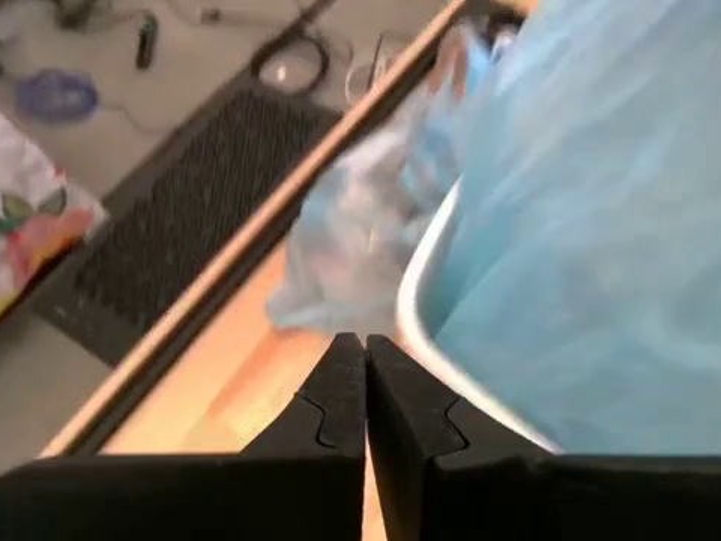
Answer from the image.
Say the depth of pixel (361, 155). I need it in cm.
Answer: 46 cm
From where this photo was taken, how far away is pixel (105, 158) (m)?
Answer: 1.66 m
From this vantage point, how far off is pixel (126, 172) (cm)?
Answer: 163 cm
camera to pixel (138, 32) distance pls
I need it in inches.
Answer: 78 in
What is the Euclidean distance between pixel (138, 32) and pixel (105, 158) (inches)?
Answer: 27 in
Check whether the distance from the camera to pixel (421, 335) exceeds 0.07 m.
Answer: yes
